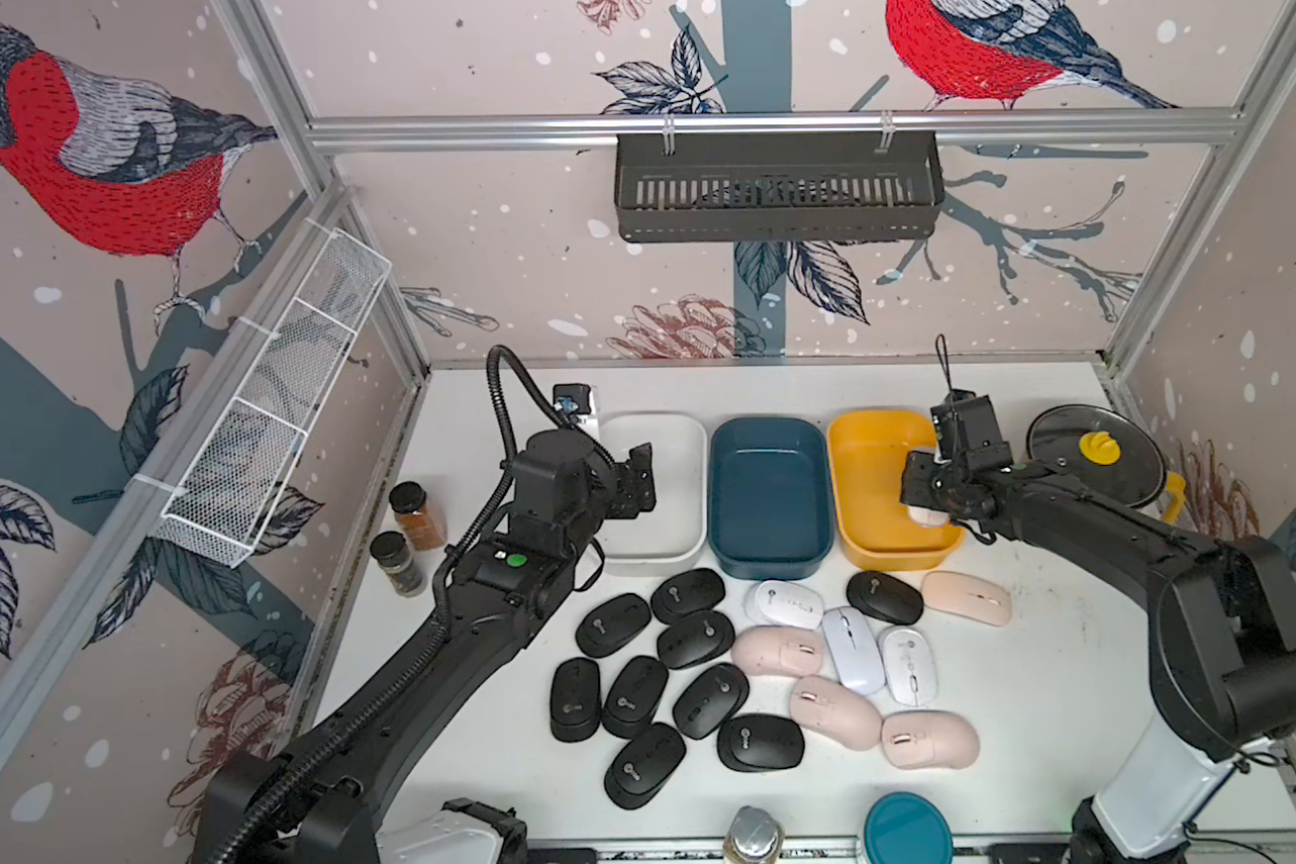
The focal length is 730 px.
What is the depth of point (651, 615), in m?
0.94
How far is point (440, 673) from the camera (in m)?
0.50
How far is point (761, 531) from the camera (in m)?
1.01
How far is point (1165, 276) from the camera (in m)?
1.11
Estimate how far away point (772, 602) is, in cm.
92.2
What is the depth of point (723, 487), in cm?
106.4
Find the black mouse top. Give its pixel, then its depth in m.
(688, 593), 0.940 m
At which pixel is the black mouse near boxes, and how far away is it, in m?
(873, 593), 0.928 m
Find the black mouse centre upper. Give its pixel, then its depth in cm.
(698, 638), 89.6 cm
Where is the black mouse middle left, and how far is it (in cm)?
(637, 683), 87.0 cm
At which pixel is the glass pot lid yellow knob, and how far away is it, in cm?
(1089, 452), 94.1 cm
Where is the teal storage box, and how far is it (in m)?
(770, 481), 1.076 m
